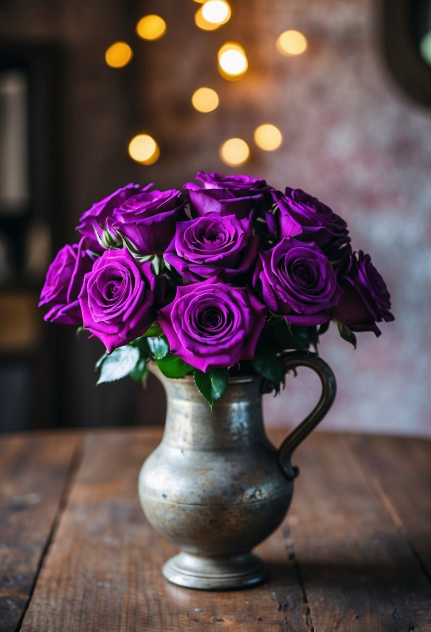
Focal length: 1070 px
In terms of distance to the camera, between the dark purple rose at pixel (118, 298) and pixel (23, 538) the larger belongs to pixel (23, 538).
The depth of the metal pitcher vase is 35.0 inches.
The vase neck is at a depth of 35.5 inches.
